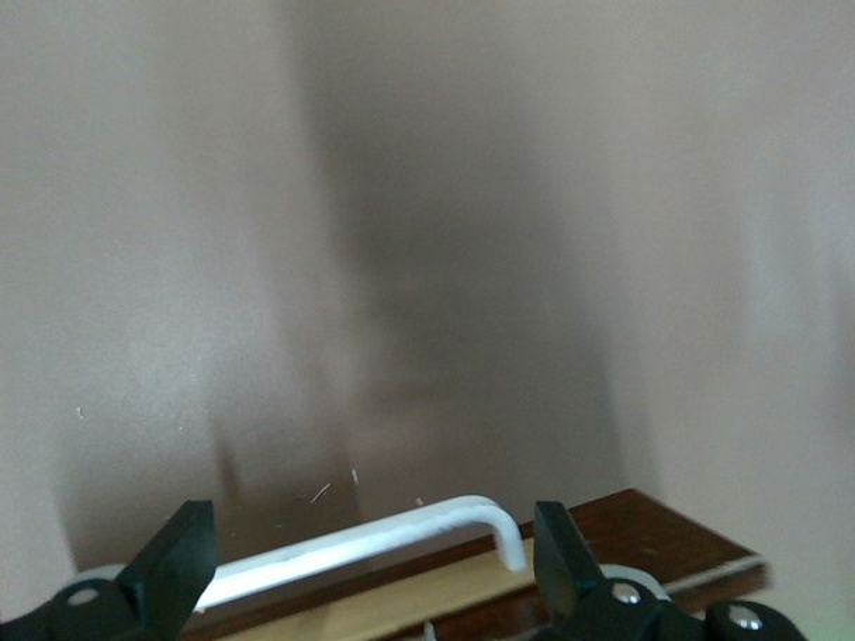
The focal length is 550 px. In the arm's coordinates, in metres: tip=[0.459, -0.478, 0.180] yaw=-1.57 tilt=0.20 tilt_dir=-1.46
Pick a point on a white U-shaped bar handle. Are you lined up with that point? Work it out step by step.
White U-shaped bar handle: at (241, 578)
Spot straight below the gripper: (335, 388)
Offset right in the picture ≈ -0.046 m
Offset up in the picture ≈ -0.041 m
Picture right, in the arm's axes = (cos(yaw), sin(yaw)) = (cos(-1.57), sin(-1.57)) = (0.001, -1.000)
Picture up, in the arm's axes = (-sin(yaw), cos(yaw)) = (1.000, 0.001)
Move = offset right × picture right + offset up × picture up = -0.046 × (0.001, -1.000) + (-0.041) × (1.000, 0.001) = (-0.041, 0.046) m
Target = tip + move = (0.459, -0.478) + (-0.041, 0.046) = (0.418, -0.432) m
Length of the move = √((-0.041)² + 0.046²) = 0.062 m
Lined up (within 0.02 m)? 0.062 ≥ 0.02, so no
